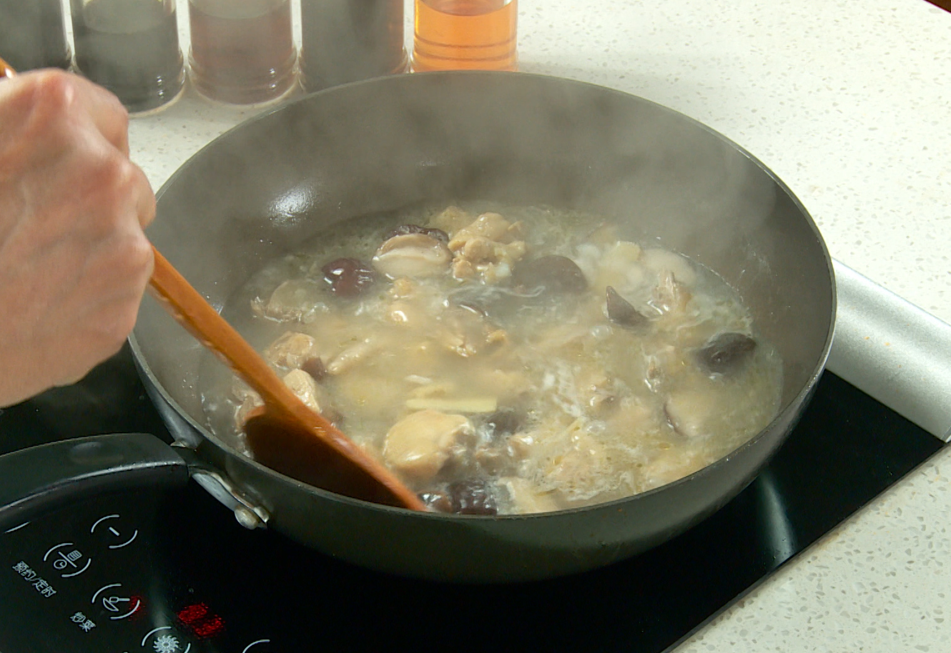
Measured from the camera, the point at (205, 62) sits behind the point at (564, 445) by 14 centimetres.
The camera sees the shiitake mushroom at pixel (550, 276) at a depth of 72 centimetres.
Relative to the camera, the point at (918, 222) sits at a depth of 73 centimetres.
